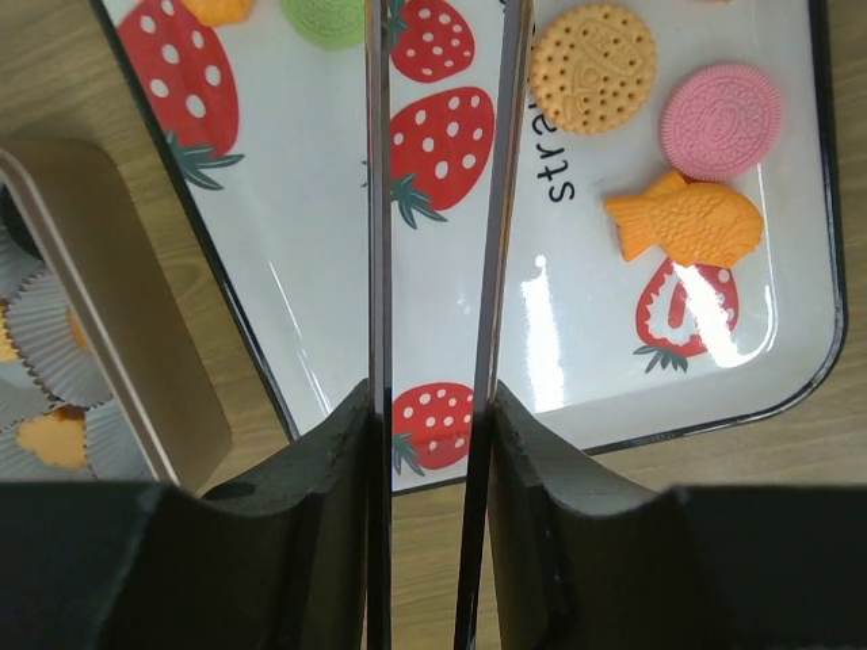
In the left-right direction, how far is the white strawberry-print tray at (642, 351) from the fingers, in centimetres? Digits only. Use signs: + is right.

10.0

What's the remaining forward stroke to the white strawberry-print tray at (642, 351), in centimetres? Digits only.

7.1

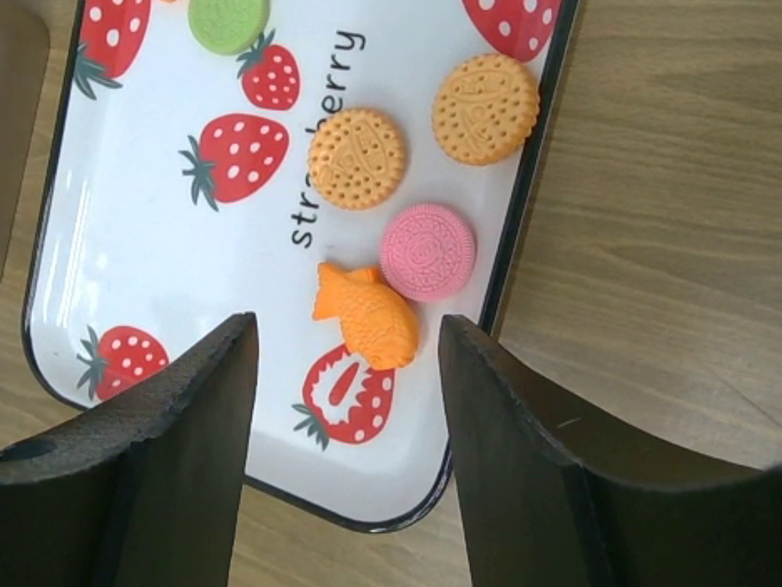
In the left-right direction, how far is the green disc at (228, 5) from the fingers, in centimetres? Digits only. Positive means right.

-5.8

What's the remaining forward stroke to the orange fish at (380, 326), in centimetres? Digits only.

8.8

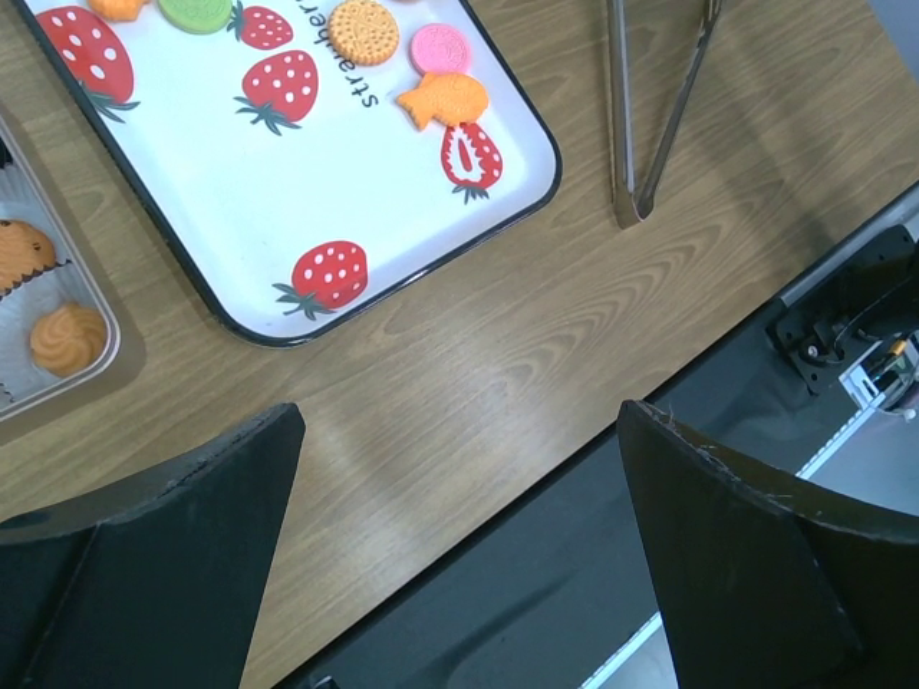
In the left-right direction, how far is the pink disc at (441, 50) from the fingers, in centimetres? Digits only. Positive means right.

-1.3

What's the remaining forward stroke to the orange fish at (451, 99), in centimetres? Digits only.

30.1

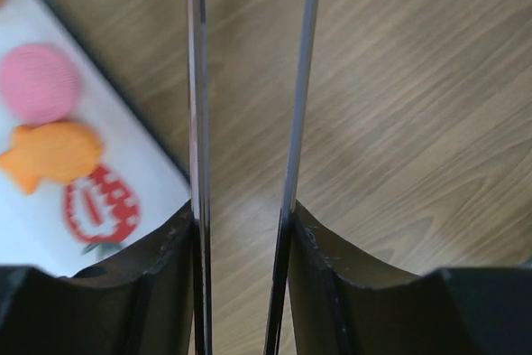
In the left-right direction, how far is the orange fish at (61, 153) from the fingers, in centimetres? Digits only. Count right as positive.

-10.1

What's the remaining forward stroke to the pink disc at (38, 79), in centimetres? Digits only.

8.1

